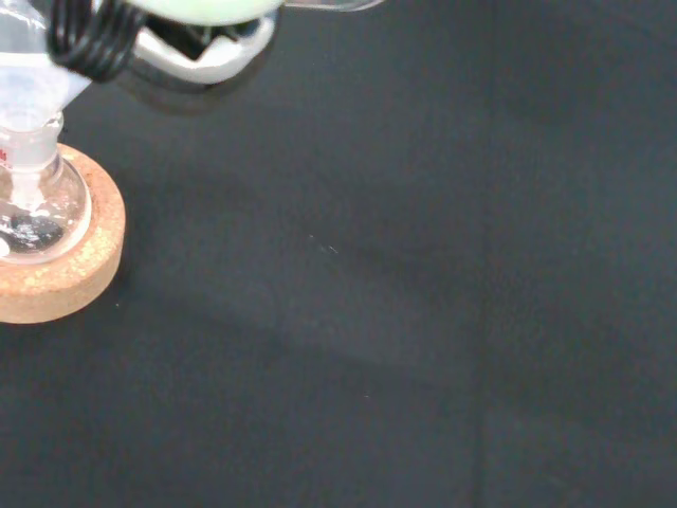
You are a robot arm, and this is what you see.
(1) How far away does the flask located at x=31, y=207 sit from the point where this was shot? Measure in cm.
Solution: approximately 25.8 cm
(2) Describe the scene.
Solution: A glass flask with a funnel in its neck sits on a round cork ring at the left edge of a dark surface. At the top, a pale green rounded object, a shiny metallic part and a coiled black cord are partly in view. The rest of the dark surface is mostly empty, with a few tiny specks.
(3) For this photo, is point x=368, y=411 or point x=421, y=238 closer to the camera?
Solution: point x=368, y=411
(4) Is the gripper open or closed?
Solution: Can't tell from this view
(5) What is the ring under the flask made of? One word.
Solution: Cork
